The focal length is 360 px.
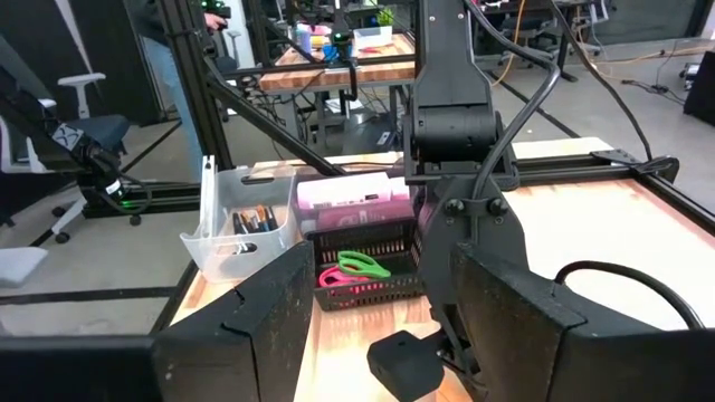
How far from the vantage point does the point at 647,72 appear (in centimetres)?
362.6

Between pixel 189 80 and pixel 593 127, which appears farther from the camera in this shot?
pixel 593 127

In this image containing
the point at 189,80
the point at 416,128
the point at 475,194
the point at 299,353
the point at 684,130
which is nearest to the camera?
the point at 299,353

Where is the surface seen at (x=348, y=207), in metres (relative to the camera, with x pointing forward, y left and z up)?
(0.512, 0.010, -0.013)

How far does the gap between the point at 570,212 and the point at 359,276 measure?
0.354 metres

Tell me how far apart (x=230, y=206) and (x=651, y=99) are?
12.357 ft

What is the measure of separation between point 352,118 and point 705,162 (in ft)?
6.968

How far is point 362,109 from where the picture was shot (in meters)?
2.440

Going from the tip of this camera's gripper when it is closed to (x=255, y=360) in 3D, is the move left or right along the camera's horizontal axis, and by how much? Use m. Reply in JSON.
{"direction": "left", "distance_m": 0.027}

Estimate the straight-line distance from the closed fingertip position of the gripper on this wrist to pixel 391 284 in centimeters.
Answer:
32.2

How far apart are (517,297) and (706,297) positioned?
19.97 inches

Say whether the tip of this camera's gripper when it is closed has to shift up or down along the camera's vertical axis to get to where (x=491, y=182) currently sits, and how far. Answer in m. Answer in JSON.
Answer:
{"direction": "up", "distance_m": 0.027}

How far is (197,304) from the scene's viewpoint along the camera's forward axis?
47.4 cm

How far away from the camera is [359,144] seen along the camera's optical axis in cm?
201.7

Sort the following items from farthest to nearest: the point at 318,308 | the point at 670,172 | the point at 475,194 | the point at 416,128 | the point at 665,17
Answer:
the point at 665,17, the point at 670,172, the point at 318,308, the point at 416,128, the point at 475,194

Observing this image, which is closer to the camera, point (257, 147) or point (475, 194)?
point (475, 194)

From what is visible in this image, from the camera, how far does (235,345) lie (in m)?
0.054

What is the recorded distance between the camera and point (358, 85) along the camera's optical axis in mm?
1532

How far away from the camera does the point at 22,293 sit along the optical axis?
5.953 ft

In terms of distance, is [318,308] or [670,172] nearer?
[318,308]

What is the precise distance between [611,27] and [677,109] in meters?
2.203

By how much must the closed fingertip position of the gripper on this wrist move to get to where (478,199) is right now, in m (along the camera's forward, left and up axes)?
(0.095, -0.059, 0.018)

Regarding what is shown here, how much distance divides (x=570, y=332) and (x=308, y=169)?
24.57 inches

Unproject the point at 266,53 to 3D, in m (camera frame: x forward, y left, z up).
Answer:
(1.694, 0.415, 0.678)

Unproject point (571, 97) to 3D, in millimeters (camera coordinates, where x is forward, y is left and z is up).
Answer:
(3275, -1961, 911)

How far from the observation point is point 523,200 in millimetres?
609

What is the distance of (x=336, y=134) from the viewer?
7.608 feet
